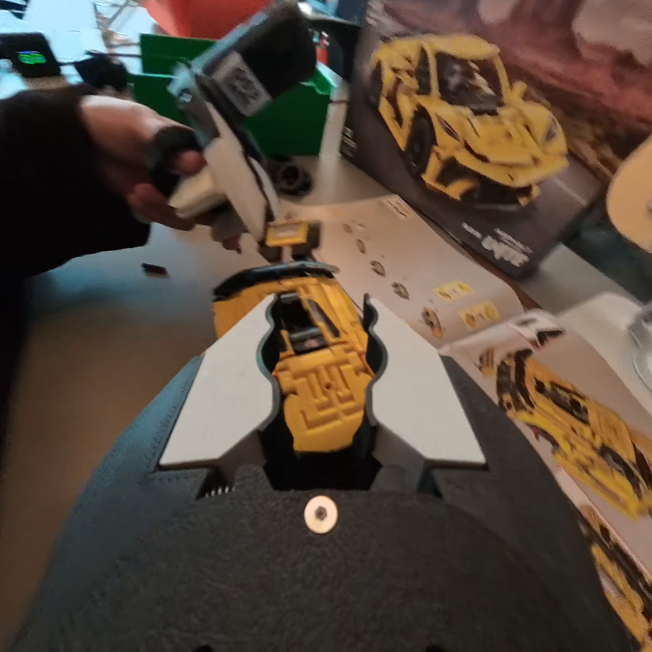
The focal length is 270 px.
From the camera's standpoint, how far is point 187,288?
287 millimetres

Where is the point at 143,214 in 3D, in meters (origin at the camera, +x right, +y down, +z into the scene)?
(-0.146, -0.089, 0.219)

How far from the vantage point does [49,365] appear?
22.4cm

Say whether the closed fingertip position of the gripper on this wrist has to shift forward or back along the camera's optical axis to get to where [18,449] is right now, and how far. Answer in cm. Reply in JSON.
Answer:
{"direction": "forward", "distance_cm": 3.5}

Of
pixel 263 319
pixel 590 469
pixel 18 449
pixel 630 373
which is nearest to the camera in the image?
pixel 263 319

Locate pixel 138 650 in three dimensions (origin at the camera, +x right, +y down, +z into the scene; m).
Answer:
(-0.025, 0.043, 0.036)

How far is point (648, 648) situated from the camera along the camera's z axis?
16.9cm

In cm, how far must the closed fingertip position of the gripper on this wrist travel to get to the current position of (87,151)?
20.9

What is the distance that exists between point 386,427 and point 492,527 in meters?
0.027

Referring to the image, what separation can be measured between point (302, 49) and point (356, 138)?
29.5 centimetres

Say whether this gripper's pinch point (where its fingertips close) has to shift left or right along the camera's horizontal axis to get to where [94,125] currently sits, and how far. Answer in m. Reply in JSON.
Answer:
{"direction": "left", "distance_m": 0.161}

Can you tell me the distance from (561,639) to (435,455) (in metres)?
0.030

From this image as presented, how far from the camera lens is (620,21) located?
22.2 cm

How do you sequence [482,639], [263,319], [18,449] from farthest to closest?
[18,449] → [263,319] → [482,639]

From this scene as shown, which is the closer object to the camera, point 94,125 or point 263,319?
point 263,319

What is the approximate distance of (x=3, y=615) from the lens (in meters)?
0.145

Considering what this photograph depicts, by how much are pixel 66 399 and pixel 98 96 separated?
226 millimetres

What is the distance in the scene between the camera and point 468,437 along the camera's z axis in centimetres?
6.7

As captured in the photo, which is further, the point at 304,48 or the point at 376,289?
the point at 376,289

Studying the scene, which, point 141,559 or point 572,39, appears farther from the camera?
point 572,39

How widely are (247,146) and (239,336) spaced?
0.188 metres

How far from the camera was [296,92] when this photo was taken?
0.408 m

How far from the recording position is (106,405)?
0.211 m

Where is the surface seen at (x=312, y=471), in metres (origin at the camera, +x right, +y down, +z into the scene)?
(-0.008, 0.089, 0.166)

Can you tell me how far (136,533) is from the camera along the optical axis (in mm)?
50

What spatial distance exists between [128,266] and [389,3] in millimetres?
457

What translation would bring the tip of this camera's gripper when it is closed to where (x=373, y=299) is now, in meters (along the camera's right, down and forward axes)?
(0.023, 0.003, -0.026)
